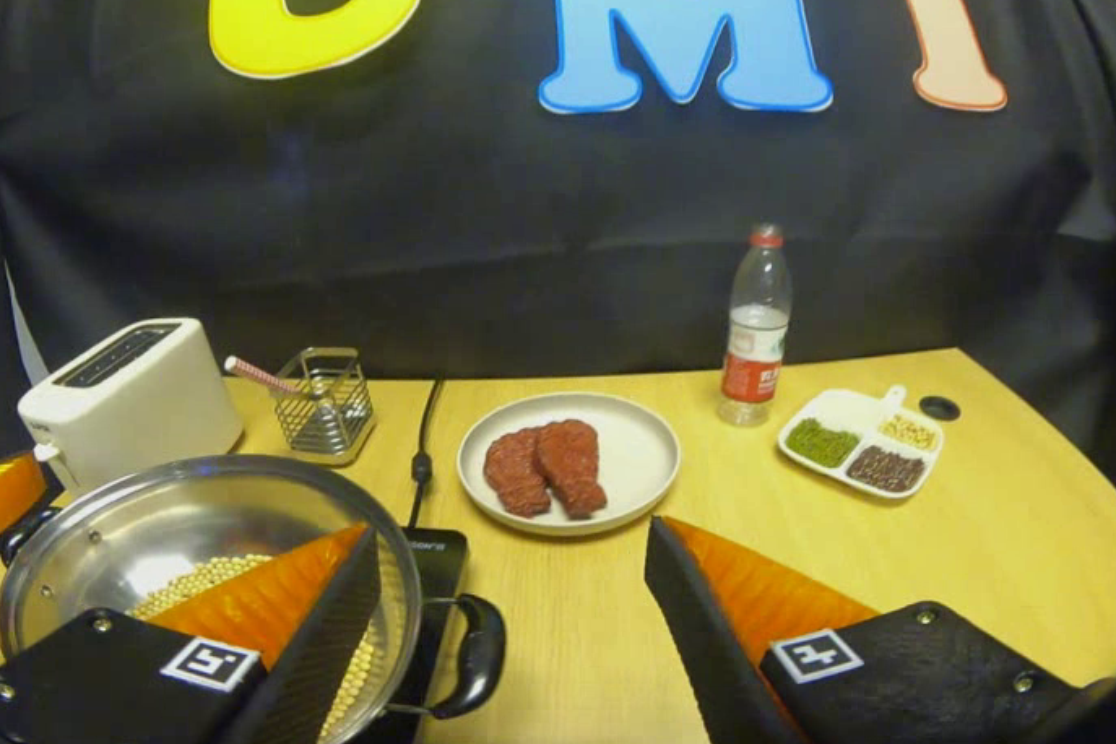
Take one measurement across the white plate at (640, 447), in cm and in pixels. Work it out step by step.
Real size ≈ 20.1 cm
Opposite edges: (458, 463), (678, 463)
Size in the image = 678 - 458 = 220 px
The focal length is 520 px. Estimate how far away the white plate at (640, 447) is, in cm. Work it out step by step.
Depth = focal length · real size / size in the image = 520 · 20.1 / 220 = 47.5 cm
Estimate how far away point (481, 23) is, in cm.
49.0
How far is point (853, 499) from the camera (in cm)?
35.9
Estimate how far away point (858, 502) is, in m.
0.35
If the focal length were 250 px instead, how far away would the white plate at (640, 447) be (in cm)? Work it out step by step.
Depth = focal length · real size / size in the image = 250 · 20.1 / 220 = 22.8 cm
